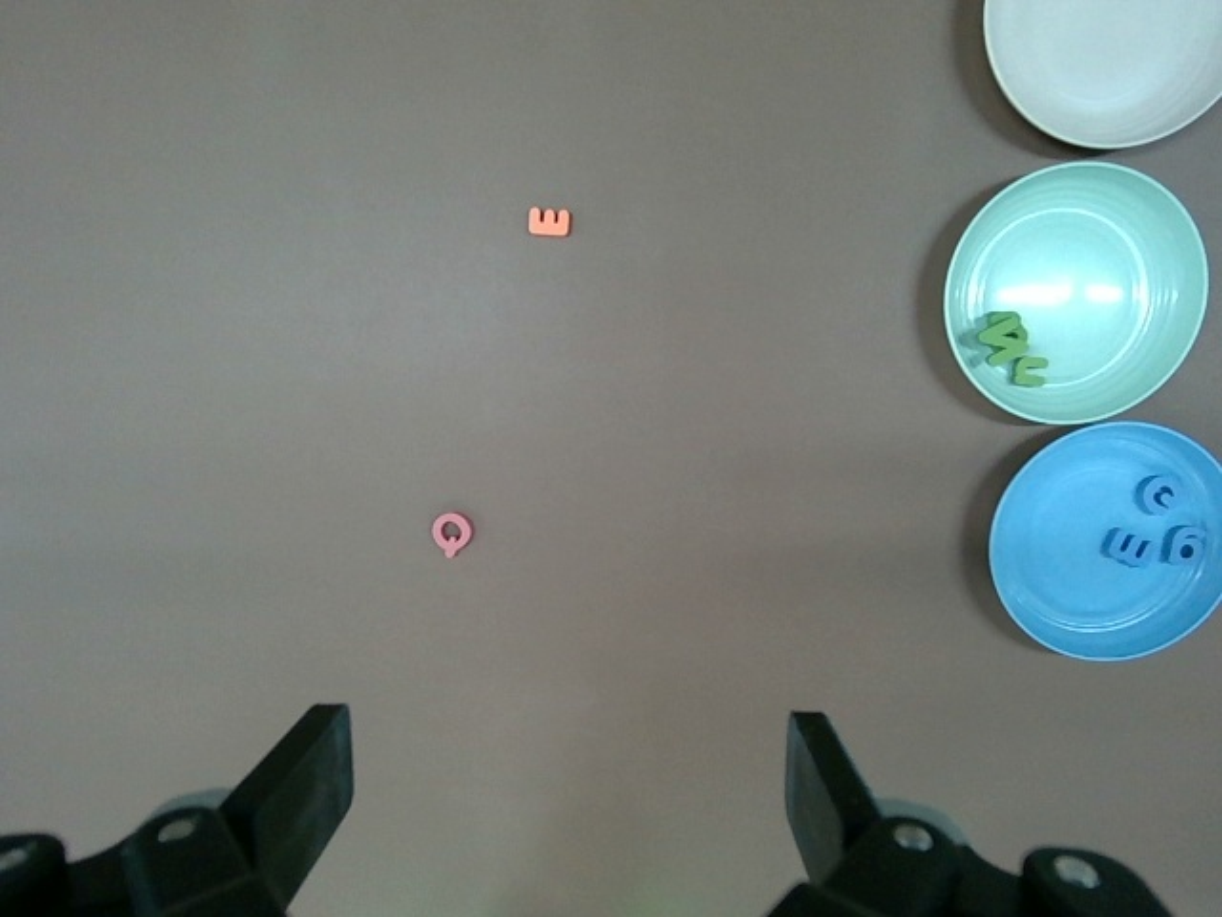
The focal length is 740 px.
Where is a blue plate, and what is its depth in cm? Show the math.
Position in the image: (1104, 543)
Edge pixels: (1105, 425), (1105, 660)
Apparent span = 660 − 425 = 235 px
Real span ≈ 19.5 cm
Distance from the camera = focal length × real span ÷ apparent span = 740 × 19.5 ÷ 235 = 61.4 cm
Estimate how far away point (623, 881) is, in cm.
67.8
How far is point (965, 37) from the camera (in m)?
0.56
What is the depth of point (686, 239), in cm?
59.6
